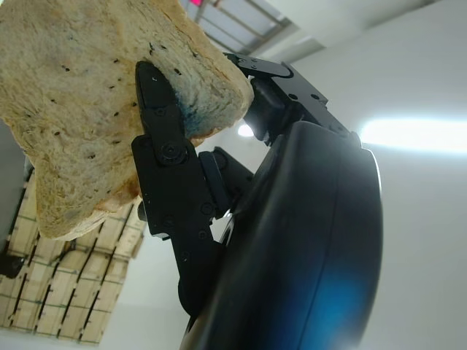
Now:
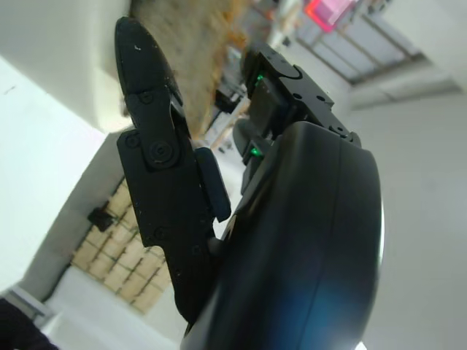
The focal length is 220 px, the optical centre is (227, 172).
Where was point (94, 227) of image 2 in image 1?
[1, 277]
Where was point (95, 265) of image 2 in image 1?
[19, 316]
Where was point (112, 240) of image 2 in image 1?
[29, 283]
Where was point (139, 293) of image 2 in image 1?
[84, 325]
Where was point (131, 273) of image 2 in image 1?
[67, 308]
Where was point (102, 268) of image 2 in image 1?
[29, 317]
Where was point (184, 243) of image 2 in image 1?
on the gripper
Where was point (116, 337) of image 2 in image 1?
out of view
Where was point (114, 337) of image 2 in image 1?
out of view
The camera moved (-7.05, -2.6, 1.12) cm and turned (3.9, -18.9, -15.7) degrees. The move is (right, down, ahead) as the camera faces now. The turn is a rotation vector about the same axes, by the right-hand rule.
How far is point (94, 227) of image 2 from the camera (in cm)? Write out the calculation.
In image 1: (1, 277)
Lens distortion: too large to triangulate
Estimated depth ≈ 303.1 cm
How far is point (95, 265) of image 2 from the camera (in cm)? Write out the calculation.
In image 1: (19, 316)
Lens distortion: too large to triangulate
Estimated depth ≈ 308.1 cm
